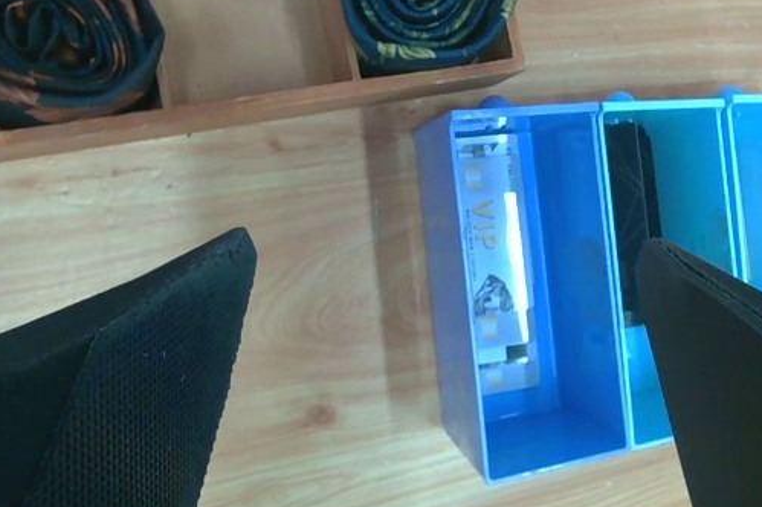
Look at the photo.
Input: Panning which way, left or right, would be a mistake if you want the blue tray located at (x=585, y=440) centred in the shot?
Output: left
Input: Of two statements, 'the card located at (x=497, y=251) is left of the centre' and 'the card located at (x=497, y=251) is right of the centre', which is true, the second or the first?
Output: the second
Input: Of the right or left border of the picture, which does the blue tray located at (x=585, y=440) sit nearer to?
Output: right
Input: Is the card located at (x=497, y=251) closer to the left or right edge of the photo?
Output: right
